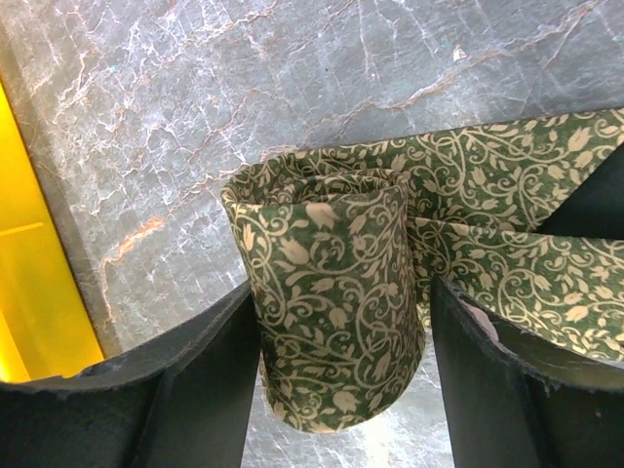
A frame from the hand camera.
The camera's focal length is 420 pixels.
**Question:** sideways move needed to align with the yellow tray at (5, 258)? Tell me briefly.
**Answer:** Looks like 0.210 m to the left.

**Question:** what's the forward distance to the yellow tray at (5, 258) from the fingertips along the approach axis
Tell me briefly.
**Answer:** Looks like 0.072 m.

